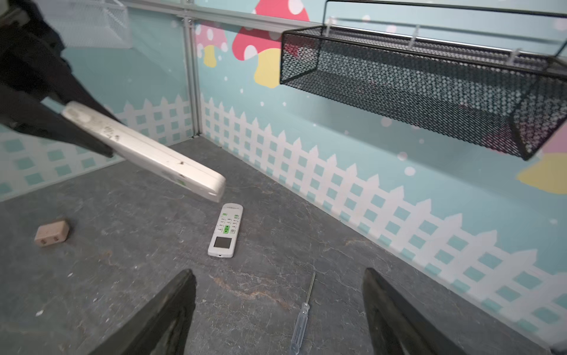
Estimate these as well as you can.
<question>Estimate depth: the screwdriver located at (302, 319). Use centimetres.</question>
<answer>36.7 centimetres, roughly.</answer>
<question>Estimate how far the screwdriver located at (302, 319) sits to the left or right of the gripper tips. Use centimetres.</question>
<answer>My estimate is 4.6 centimetres right.</answer>
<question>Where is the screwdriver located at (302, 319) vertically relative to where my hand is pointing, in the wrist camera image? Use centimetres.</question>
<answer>About 30.9 centimetres down.</answer>
